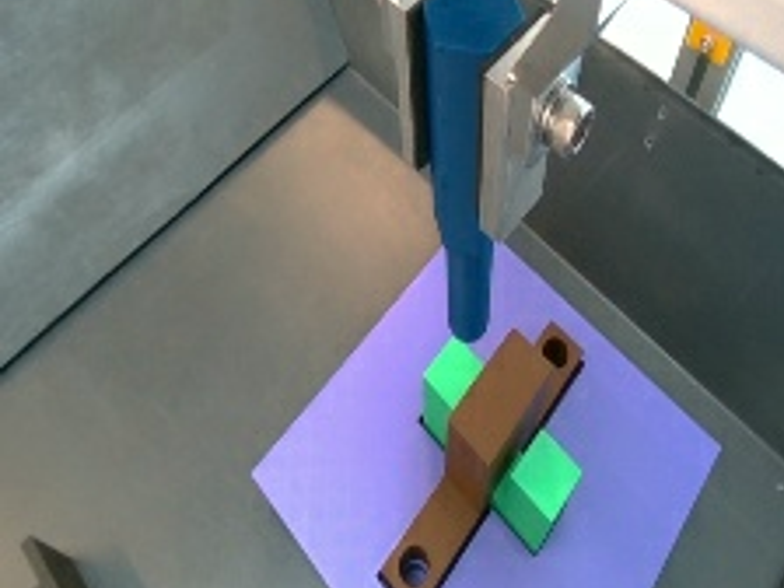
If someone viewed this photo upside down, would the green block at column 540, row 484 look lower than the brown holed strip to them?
no
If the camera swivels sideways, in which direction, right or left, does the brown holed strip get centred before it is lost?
right
